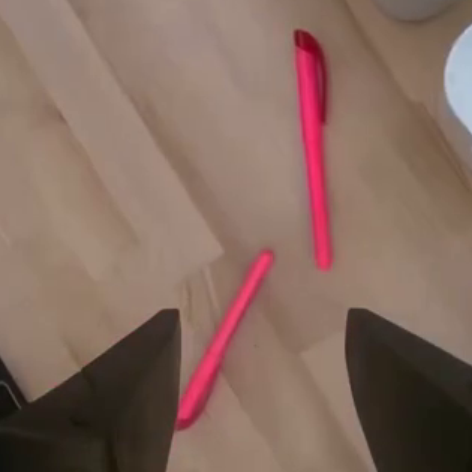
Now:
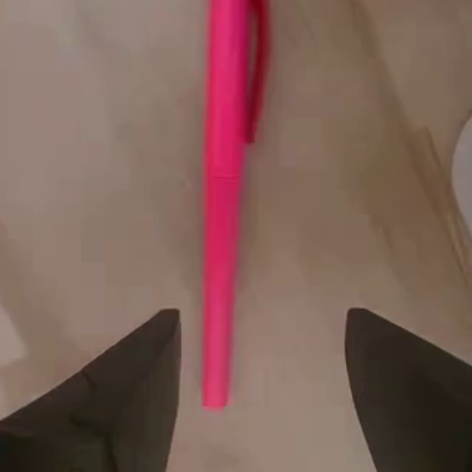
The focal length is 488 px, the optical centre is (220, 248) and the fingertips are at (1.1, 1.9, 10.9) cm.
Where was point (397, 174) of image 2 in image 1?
[408, 127]
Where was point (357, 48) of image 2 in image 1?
[373, 65]
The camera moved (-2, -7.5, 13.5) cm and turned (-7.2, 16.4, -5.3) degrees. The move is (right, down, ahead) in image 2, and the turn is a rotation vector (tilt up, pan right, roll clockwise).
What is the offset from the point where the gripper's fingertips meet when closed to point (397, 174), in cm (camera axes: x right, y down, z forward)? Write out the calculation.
Same point in image 1: (408, 127)
Lens distortion: small
With the camera's turn undone = (408, 127) rotated by (7.2, -16.4, 5.3) degrees = (276, 81)
Shift in x = 276 - 397 = -121 px
Pixels from centre = 276 - 220 = 56 px
Depth = (focal length * move right - pixels from centre * move ahead) / shift = (488 * (-2) - 56 * 13.5) / (-121) = (-976 - 756) / (-121) = -1732 / (-121) = 14.3 cm
Right of the camera = (x - centre x) * depth / focal length = (397 - 220) * 14.3 / 488 = 5.2 cm
Down from the camera = (y - centre y) * depth / focal length = (174 - 248) * 14.3 / 488 = -2.2 cm
Offset = (right, down, depth) - fingertips = (5.2, -2.2, 14.3) - (1.1, 1.9, 10.9) = (4.1, -4.1, 3.4) cm
Between the fingers? no
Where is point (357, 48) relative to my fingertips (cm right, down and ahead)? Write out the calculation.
Same point in image 1: (373, 65)
Lens distortion: small
With the camera's turn undone = (373, 65) rotated by (7.2, -16.4, 5.3) degrees = (252, 12)
Shift in x = 252 - 357 = -105 px
Pixels from centre = 252 - 220 = 32 px
Depth = (focal length * move right - pixels from centre * move ahead) / shift = (488 * (-2) - 32 * 13.5) / (-105) = (-976 - 432) / (-105) = -1408 / (-105) = 13.4 cm
Right of the camera = (x - centre x) * depth / focal length = (357 - 220) * 13.4 / 488 = 3.8 cm
Down from the camera = (y - centre y) * depth / focal length = (48 - 248) * 13.4 / 488 = -5.5 cm
Offset = (right, down, depth) - fingertips = (3.8, -5.5, 13.4) - (1.1, 1.9, 10.9) = (2.7, -7.4, 2.5) cm
Between the fingers? no
